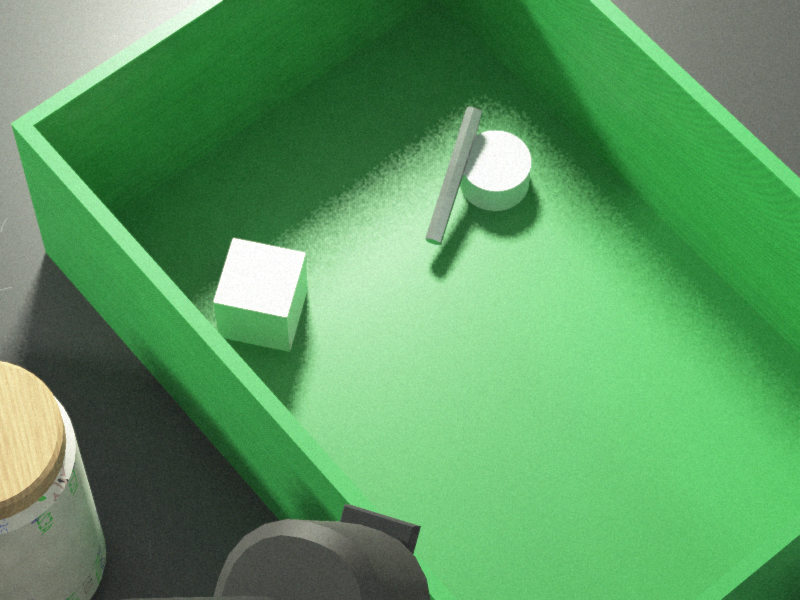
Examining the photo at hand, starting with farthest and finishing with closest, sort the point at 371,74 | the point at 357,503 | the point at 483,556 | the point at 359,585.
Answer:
the point at 371,74
the point at 483,556
the point at 357,503
the point at 359,585

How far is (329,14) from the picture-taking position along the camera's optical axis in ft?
3.896

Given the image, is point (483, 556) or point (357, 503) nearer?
point (357, 503)

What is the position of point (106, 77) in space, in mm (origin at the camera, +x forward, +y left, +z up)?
(1087, 137, 104)

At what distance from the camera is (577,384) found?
1.141m

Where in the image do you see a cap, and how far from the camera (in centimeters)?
[496,171], 117.6 centimeters

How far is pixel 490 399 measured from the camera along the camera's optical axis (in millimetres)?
1137

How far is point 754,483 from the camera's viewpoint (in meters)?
1.116

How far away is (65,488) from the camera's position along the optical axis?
3.229 ft

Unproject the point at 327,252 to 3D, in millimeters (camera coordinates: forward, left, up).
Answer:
(1177, 37, 24)

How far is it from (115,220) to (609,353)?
0.854 ft

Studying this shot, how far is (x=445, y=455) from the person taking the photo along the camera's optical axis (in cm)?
112.3

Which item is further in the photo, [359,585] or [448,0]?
[448,0]

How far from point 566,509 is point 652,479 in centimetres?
4.5

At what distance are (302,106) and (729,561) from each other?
329mm

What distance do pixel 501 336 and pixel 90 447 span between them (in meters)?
0.209

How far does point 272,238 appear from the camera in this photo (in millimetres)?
1181

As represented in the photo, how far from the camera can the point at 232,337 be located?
115.0cm
